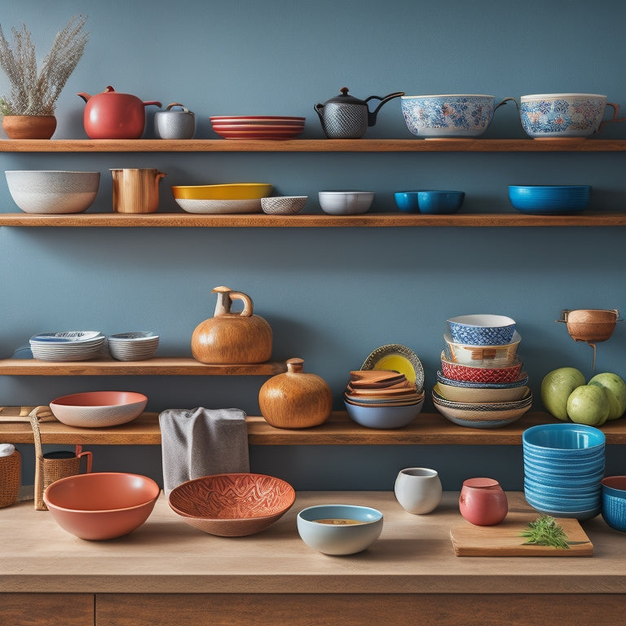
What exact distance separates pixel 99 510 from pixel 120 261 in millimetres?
828

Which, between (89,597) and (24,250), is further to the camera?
(24,250)

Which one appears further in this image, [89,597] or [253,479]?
[253,479]

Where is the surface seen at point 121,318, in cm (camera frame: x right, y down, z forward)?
(-64, 2, 266)

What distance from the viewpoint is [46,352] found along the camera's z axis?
2506 mm

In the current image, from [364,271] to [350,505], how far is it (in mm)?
782

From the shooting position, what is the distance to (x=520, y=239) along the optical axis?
2613mm

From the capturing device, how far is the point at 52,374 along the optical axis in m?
2.49

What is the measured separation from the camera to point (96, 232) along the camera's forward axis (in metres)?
2.63

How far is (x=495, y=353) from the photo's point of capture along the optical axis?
8.04 feet

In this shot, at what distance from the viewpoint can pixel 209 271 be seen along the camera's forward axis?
264 centimetres

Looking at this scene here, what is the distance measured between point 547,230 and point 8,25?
72.7 inches

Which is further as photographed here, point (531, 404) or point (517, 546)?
point (531, 404)

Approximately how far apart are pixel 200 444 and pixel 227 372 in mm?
235

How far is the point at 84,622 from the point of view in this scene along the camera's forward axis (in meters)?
2.03

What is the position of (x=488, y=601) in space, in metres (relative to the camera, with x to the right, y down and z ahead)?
(0.44, 0.73, 2.01)

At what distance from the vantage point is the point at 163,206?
2615 millimetres

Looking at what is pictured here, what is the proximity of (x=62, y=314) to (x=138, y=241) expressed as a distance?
35 cm

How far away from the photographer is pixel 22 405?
8.85 feet

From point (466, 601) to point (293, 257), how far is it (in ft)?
3.90

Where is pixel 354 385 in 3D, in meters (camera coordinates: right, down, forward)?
(0.13, 0.23, 2.49)
